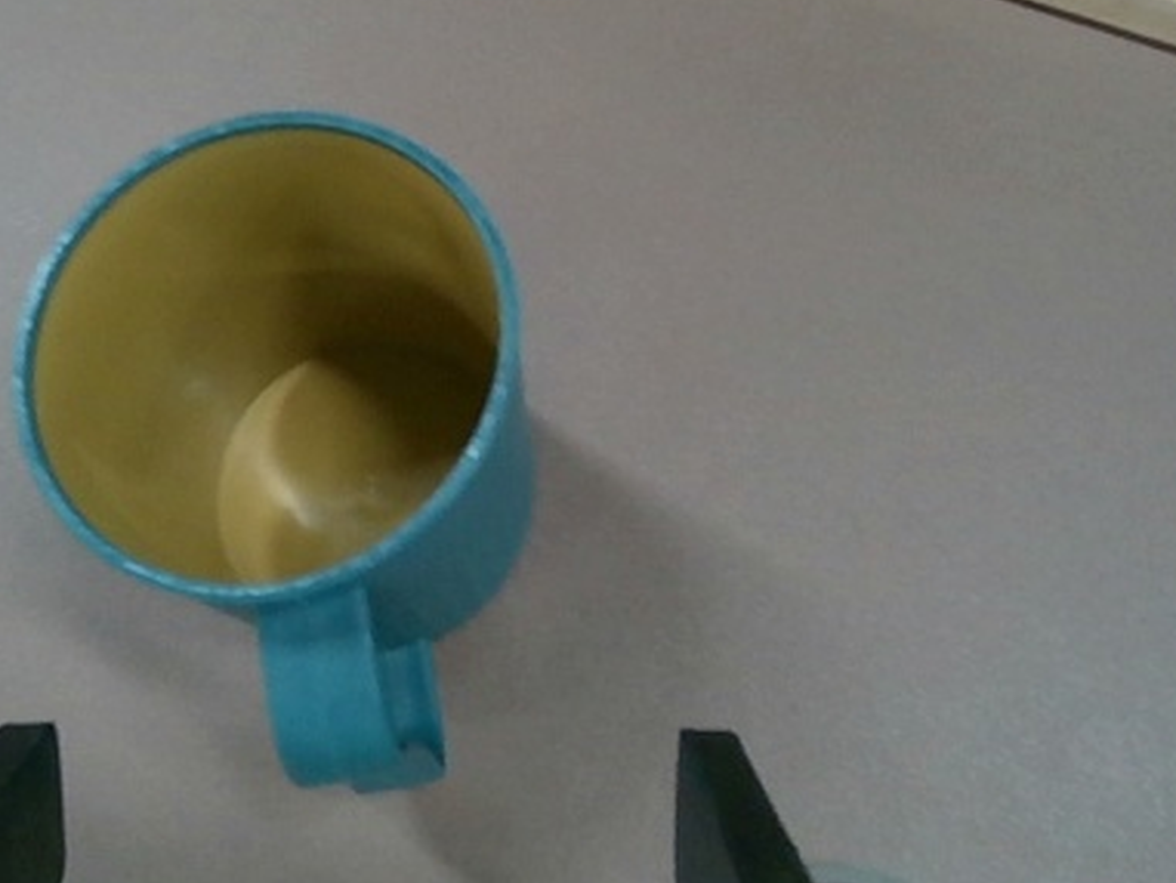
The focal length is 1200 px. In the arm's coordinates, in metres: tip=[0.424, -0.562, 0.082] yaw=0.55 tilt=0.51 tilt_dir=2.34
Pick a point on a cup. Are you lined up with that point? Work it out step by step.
Cup: pixel (270, 353)
Going straight down, the gripper lands at: (449, 833)
Gap right in the image: about -0.037 m
Gap up in the image: about 0.102 m
Image right, in the arm's axes = (cos(yaw), sin(yaw)) = (cos(0.55), sin(0.55)) = (0.853, 0.523)
Image up, in the arm's axes = (-sin(yaw), cos(yaw)) = (-0.523, 0.853)
Move = gap right * image right + gap up * image up = -0.037 * (0.853, 0.523) + 0.102 * (-0.523, 0.853) = (-0.085, 0.068) m
Goal = tip + move = (0.424, -0.562) + (-0.085, 0.068) = (0.339, -0.494) m
Length of the move = sqrt((-0.085)^2 + 0.068^2) = 0.109 m
Lined up (within 0.02 m)? 0.109 >= 0.02, so no
